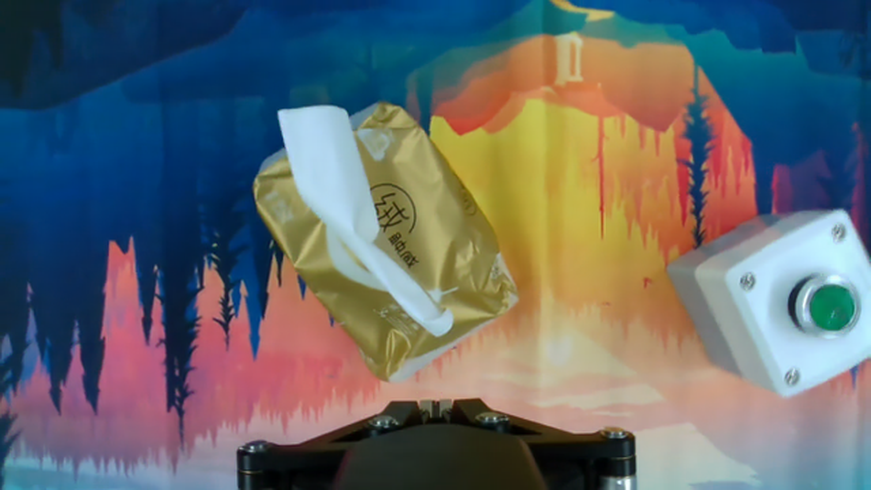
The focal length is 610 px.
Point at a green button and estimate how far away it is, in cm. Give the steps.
Location: (833, 304)
Edges: (832, 285), (832, 331)
Size in pixels = 331 - 285 = 46 px
True size: about 2.2 cm
Distance from the camera = focal length * true size / size in pixels = 610 * 2.2 / 46 = 29.2 cm
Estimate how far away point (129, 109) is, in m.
0.35
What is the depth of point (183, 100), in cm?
35.4
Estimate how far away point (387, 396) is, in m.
0.37
